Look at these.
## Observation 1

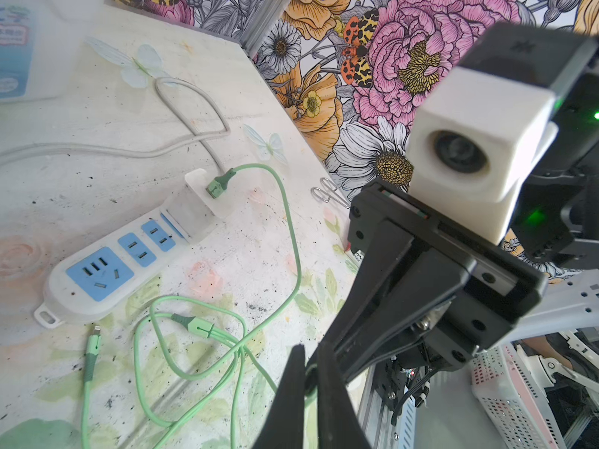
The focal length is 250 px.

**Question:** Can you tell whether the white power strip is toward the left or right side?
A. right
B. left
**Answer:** B

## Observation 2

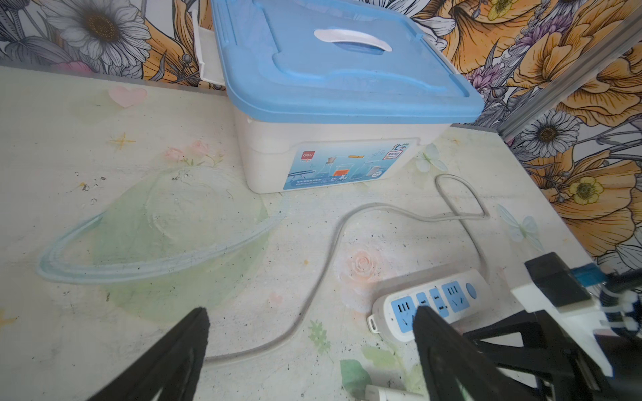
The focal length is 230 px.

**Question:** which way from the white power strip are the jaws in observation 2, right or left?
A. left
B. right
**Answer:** A

